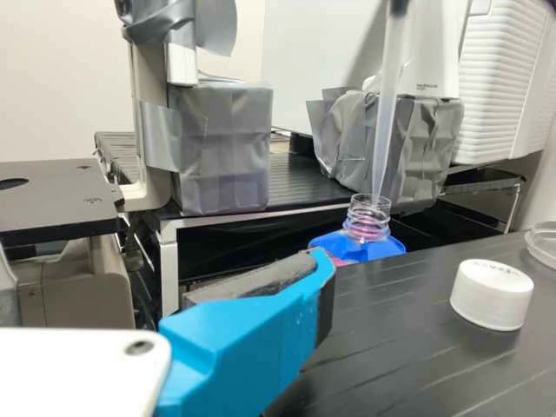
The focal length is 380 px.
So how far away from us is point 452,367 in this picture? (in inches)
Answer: 7.1 inches.
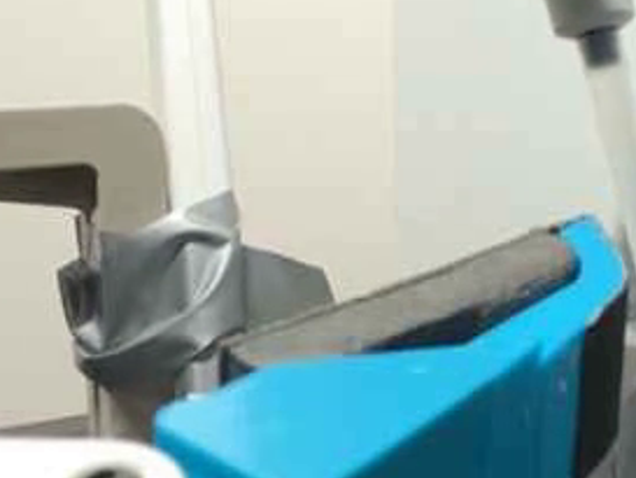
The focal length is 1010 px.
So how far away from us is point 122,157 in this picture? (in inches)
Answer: 13.7 inches.
